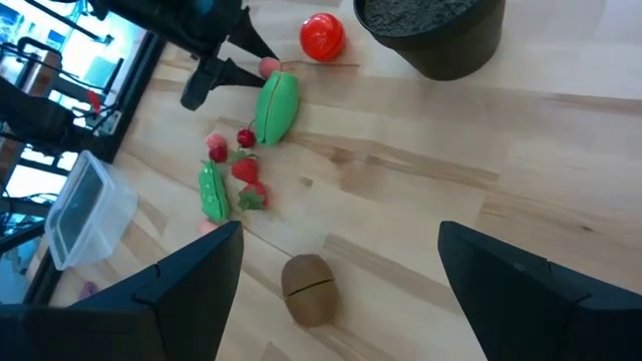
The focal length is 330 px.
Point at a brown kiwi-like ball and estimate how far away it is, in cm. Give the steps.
Position in the image: (311, 291)
Edges: (300, 256), (319, 325)
Span in pixels = sqrt((319 - 300)**2 + (325 - 256)**2) = 72 px
Actual span ~ 6.2 cm
Depth = focal length * actual span / span in pixels = 330 * 6.2 / 72 = 28.4 cm
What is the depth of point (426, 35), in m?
0.234
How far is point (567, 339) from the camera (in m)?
0.061
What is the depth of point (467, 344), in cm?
24.2
